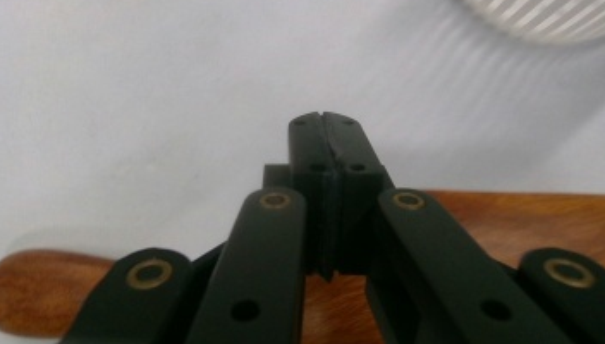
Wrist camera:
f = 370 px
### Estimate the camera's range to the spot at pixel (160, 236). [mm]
146mm

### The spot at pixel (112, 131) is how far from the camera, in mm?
152mm

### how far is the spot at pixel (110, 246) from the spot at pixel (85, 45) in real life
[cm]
8.7cm

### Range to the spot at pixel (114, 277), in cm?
6.1cm

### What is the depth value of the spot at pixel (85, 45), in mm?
159mm

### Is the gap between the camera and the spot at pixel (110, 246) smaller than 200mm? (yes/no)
yes

